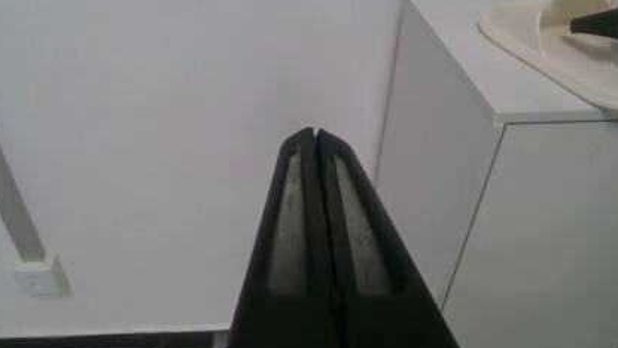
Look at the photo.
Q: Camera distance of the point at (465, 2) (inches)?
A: It's about 21.0 in away.
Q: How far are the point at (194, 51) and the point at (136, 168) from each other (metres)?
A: Best guess: 0.203 m.
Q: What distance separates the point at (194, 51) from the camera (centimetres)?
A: About 57.7 cm from the camera.
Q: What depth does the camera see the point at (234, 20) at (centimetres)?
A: Close to 55.9 cm.
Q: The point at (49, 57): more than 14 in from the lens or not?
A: Yes
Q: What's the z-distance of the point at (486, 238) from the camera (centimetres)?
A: Close to 42.6 cm.
